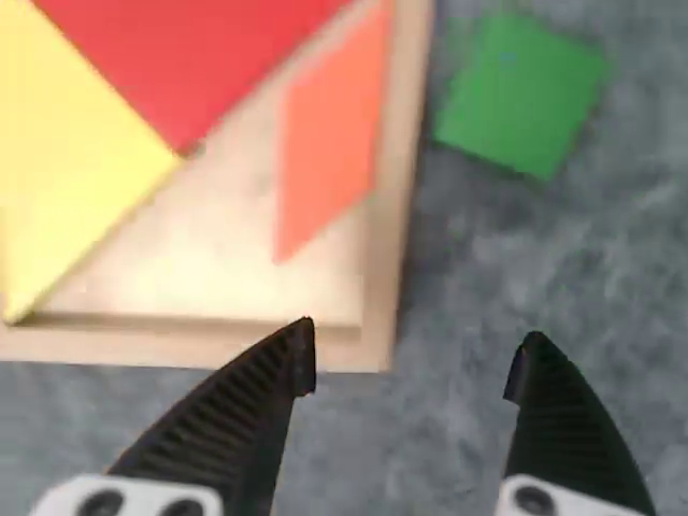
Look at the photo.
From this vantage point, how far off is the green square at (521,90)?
13.1cm
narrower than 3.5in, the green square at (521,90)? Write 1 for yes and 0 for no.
1
